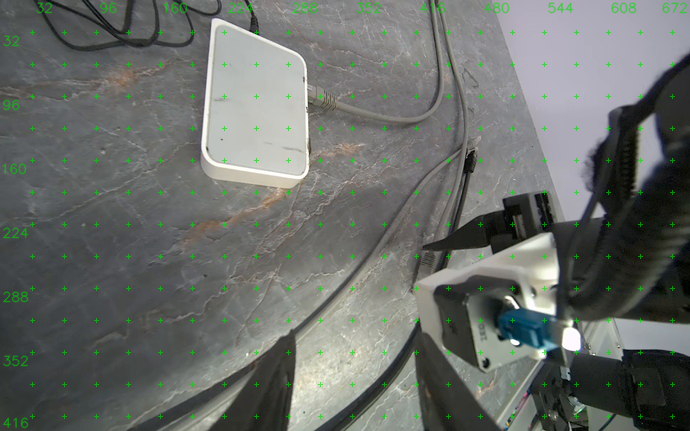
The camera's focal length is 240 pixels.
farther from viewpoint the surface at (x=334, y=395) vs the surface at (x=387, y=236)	the surface at (x=387, y=236)
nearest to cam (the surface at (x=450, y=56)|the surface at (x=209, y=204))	the surface at (x=209, y=204)
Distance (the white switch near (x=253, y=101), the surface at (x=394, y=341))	0.216 meters
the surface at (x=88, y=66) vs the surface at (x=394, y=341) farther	the surface at (x=394, y=341)
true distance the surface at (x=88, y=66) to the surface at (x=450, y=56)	0.429 meters
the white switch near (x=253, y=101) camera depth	0.171 meters
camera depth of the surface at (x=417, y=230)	0.263 meters
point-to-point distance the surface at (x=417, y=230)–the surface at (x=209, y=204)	0.196 meters
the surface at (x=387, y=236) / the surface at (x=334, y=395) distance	0.130 meters
